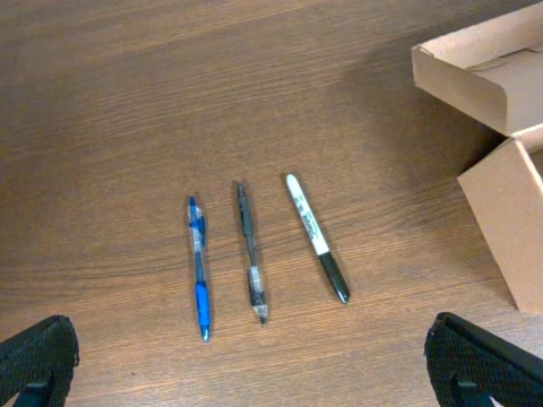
Seen from my wrist camera, is the box near <522, 69> above or below my line, and how far?
A) 37 mm down
B) 37 mm up
B)

Should you shift left or right to be lined up with the box near <522, 69>?
A) left
B) right
B)

How far left/right must the TCP travel to sit in line with the white marker near <330, 267>?
A) 72 mm left
B) 72 mm right
B)

How far ahead, along the approach direction, is the box near <522, 69> from the gripper fingers?
A) 604 mm
B) 276 mm
B)

